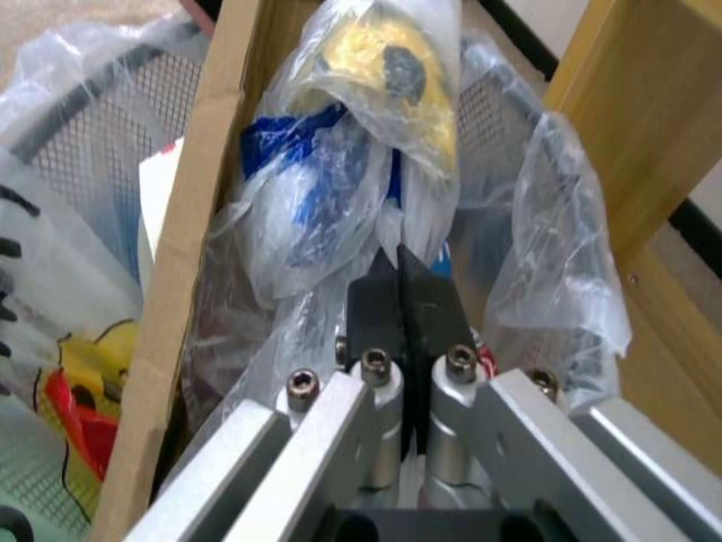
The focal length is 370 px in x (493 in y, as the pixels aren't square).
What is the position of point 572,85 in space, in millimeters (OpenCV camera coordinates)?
(167, -111, 290)

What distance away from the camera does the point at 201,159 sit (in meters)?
0.14

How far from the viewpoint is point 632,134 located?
13.92 inches

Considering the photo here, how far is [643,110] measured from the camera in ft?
1.09

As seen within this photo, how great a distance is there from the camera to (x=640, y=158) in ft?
1.28

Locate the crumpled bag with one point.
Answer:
[338,174]

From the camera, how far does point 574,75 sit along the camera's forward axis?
11.21 inches

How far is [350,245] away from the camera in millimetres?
143

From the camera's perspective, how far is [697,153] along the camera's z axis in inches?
16.76

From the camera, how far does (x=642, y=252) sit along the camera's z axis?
0.59m
